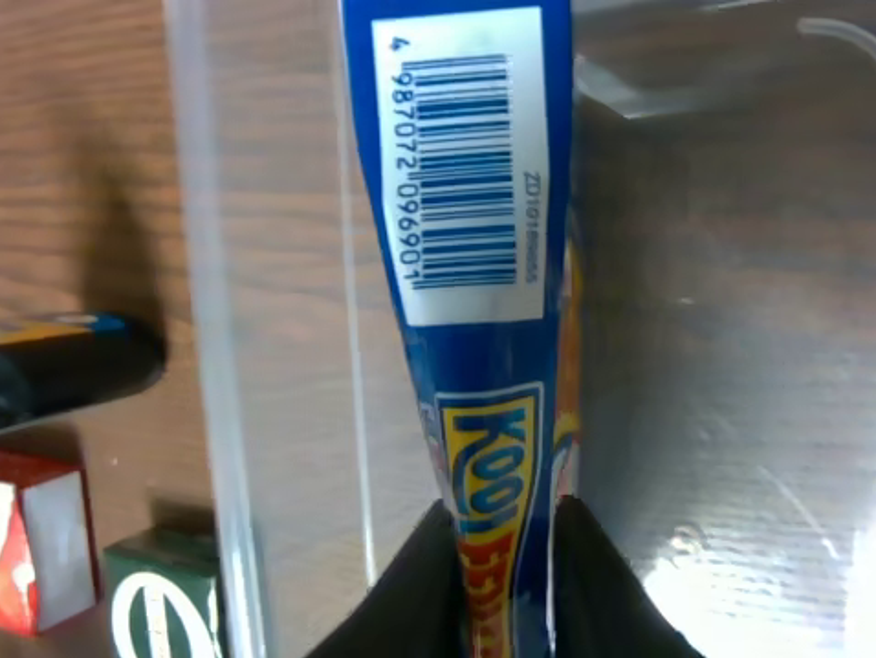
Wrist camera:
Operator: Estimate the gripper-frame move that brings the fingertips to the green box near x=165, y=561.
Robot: Go 0.14 metres left, 0.11 metres down and 0.10 metres forward.
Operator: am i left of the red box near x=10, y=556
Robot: no
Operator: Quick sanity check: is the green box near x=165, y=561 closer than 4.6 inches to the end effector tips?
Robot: no
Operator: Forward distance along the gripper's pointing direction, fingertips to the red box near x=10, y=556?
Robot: 0.11 metres along the approach axis.
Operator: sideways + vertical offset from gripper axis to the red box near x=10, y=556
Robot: In the tool frame, pointing the fingers straight at the red box near x=10, y=556 calls for a shift of 0.21 metres left and 0.12 metres down.
